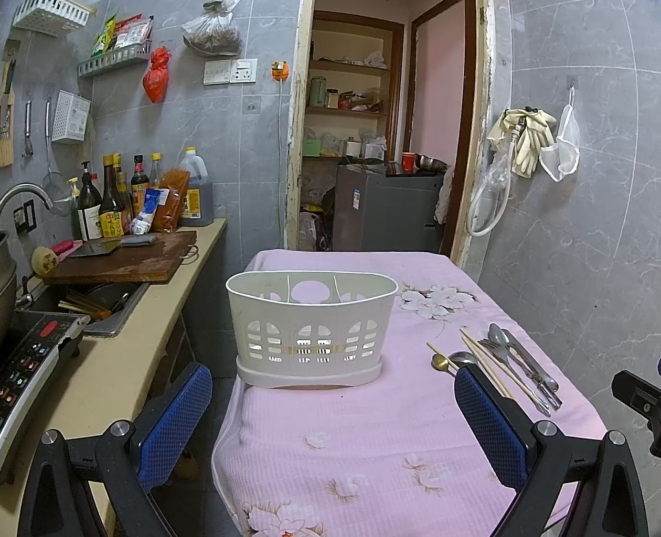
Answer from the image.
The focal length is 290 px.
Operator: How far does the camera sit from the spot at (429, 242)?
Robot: 156.8 centimetres.
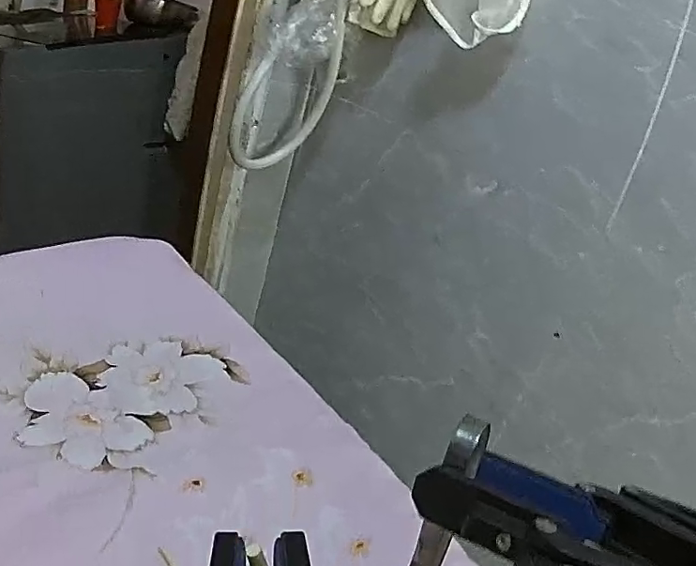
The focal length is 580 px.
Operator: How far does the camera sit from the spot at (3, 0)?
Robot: 152.1 centimetres.
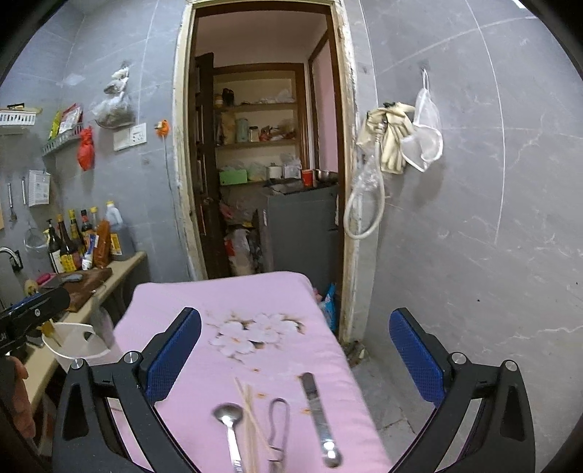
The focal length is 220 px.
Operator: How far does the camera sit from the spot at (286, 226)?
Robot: 129.6 centimetres.
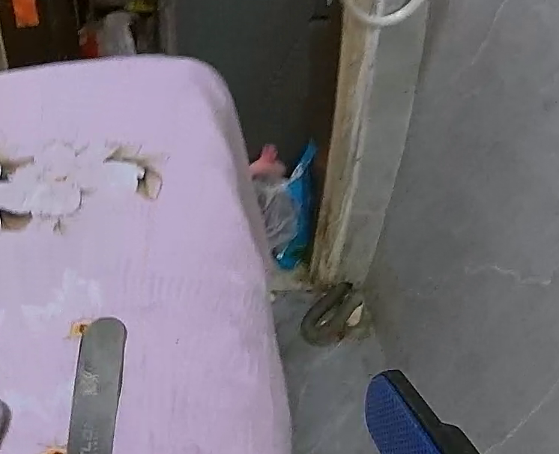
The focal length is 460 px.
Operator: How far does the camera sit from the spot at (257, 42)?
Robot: 114.0 centimetres.
